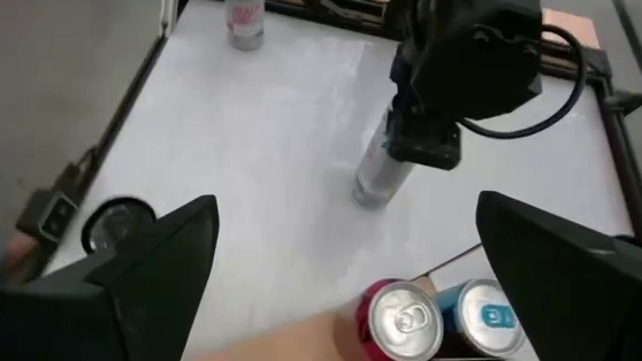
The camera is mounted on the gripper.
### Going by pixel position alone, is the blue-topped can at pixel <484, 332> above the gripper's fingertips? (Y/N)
N

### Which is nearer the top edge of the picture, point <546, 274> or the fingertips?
the fingertips

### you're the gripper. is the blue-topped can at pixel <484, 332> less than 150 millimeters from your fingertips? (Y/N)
N

